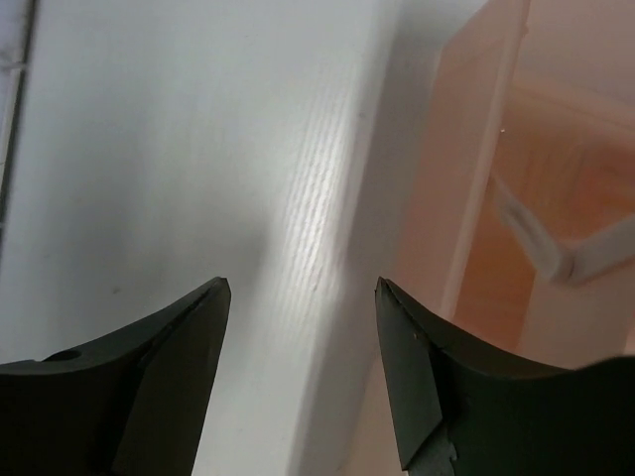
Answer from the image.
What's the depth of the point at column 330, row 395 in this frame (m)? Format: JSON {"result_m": 0.290}
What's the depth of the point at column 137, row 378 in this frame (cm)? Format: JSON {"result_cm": 7.5}
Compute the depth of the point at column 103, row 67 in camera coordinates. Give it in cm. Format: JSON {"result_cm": 23.3}
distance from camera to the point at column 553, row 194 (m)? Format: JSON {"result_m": 0.307}
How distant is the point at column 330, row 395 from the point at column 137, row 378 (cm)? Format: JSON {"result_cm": 23.7}
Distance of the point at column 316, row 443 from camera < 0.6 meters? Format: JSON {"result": true}
